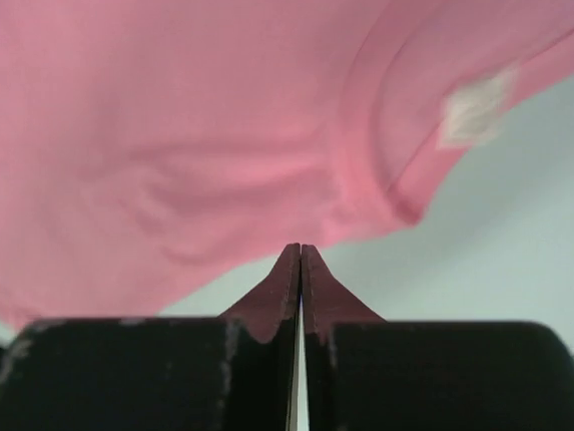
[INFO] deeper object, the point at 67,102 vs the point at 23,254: point at 23,254
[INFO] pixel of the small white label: 475,111
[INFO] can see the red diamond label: No
